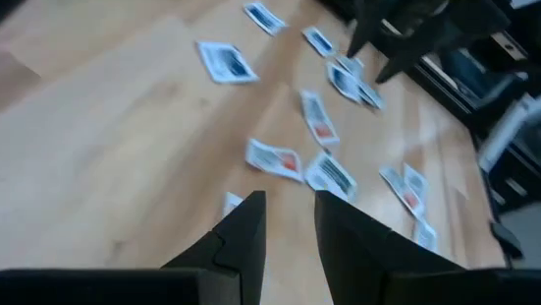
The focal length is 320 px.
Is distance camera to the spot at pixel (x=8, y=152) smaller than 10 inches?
Yes.
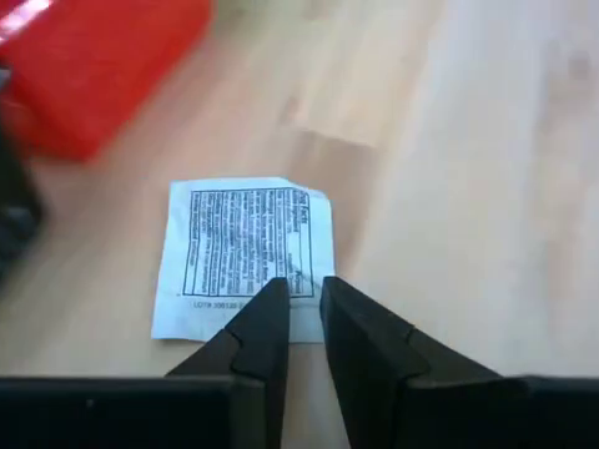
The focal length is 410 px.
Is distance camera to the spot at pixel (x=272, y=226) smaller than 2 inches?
No.
